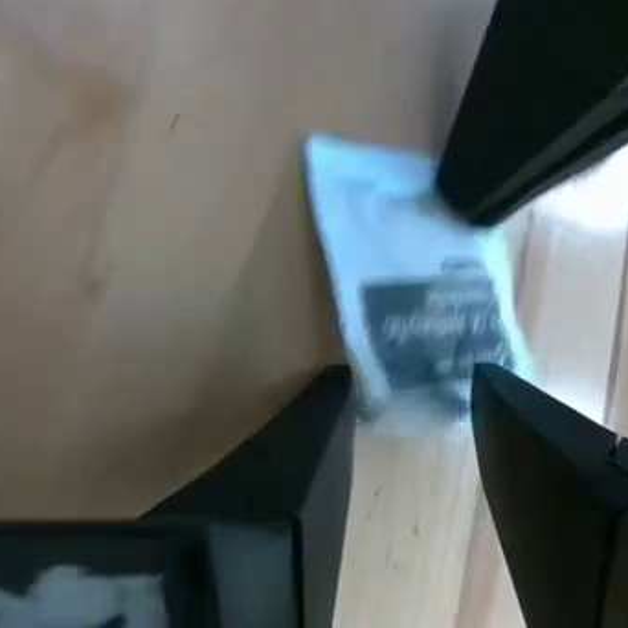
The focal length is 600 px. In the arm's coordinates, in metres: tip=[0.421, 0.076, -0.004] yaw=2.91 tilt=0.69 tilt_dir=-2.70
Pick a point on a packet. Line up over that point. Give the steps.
Packet: pixel (408, 316)
Where the gripper would land: (413, 396)
Gap right in the picture ~ 0.000 m
Gap up in the picture ~ 0.014 m
Picture right, in the arm's axes = (cos(yaw), sin(yaw)) = (cos(2.91), sin(2.91)) = (-0.973, 0.230)
Picture up, in the arm's axes = (-sin(yaw), cos(yaw)) = (-0.230, -0.973)
Move = gap right * picture right + gap up * picture up = 0.000 * (-0.973, 0.230) + 0.014 * (-0.230, -0.973) = (-0.003, -0.014) m
Goal = tip + move = (0.421, 0.076) + (-0.003, -0.014) = (0.418, 0.062) m
Distance to move = sqrt((-0.003)**2 + (-0.014)**2) = 0.014 m
Lined up already (within 0.02 m)? 0.014 < 0.02, so yes
